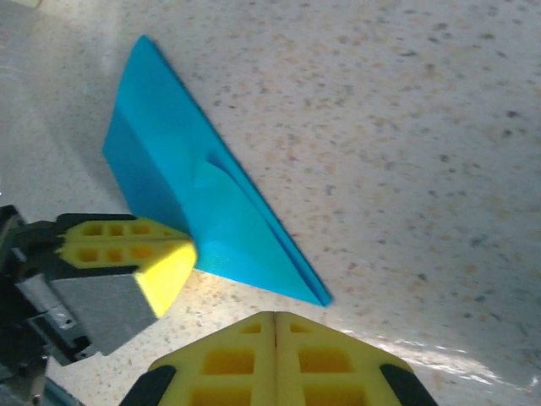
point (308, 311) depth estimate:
14 cm
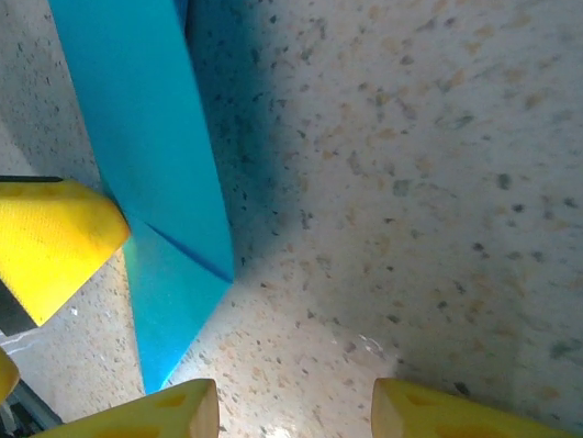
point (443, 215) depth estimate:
8 cm
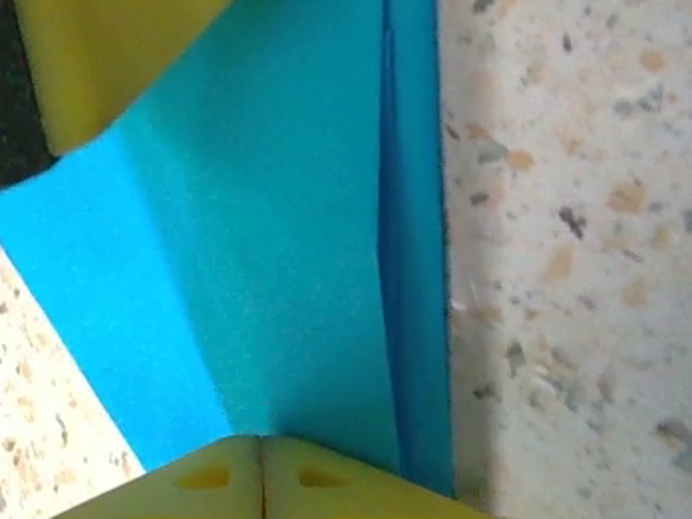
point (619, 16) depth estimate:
7 cm
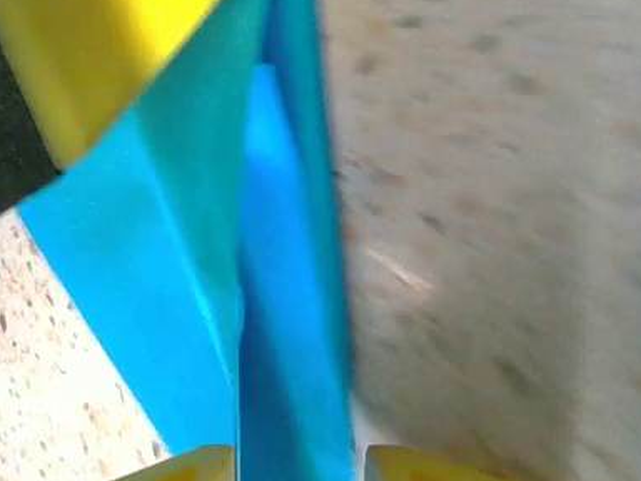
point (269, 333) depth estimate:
10 cm
